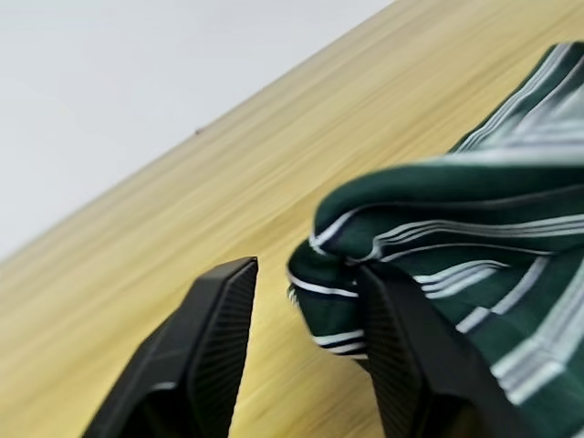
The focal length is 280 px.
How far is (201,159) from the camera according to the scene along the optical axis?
43.8cm

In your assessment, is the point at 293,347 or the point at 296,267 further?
the point at 293,347

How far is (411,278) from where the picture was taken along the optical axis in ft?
0.244

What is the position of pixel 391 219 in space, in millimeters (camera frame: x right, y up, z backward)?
(30, 6, -88)

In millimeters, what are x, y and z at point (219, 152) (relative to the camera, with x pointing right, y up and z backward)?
(-119, 130, -424)

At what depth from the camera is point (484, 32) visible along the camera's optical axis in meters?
0.314

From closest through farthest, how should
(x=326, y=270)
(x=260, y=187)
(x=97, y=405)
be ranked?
(x=326, y=270)
(x=97, y=405)
(x=260, y=187)

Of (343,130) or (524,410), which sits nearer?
(524,410)

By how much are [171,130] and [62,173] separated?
0.185 metres

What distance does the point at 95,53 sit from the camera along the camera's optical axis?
15.71 inches

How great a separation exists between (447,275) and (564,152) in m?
0.056

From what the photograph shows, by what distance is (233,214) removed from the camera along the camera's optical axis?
0.899 feet

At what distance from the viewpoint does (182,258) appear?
0.258m

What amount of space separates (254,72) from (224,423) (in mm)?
558

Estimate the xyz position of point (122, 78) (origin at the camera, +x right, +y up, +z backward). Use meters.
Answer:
(-0.271, 0.246, -0.429)

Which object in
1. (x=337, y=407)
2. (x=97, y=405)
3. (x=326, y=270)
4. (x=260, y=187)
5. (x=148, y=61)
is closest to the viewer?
(x=326, y=270)

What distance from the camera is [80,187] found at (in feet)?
1.553

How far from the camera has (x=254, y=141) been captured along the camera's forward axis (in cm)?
39.3

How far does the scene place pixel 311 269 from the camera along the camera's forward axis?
0.292ft

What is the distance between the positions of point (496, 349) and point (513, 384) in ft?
0.040

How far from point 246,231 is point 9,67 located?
429mm

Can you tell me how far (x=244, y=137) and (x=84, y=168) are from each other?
0.916 ft

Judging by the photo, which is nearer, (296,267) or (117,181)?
(296,267)
